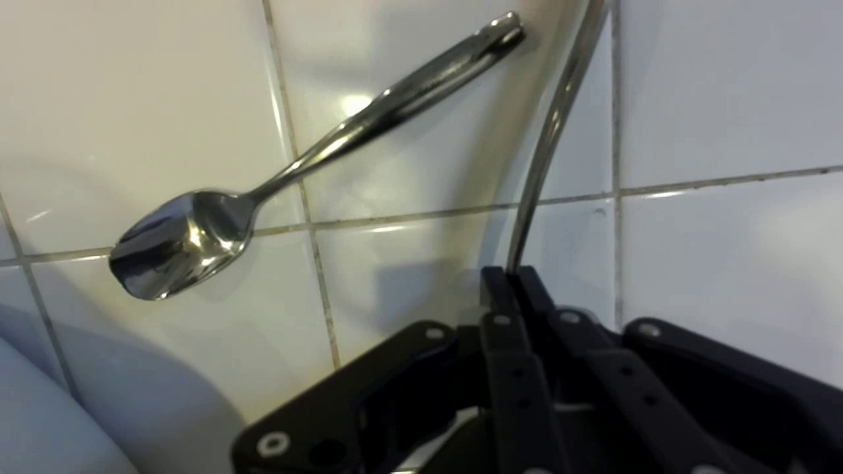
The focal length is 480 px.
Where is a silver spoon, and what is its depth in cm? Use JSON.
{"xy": [369, 126], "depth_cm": 17.0}
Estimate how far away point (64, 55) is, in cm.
16.7
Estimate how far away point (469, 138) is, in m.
0.173
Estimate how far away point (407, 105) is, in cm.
16.8
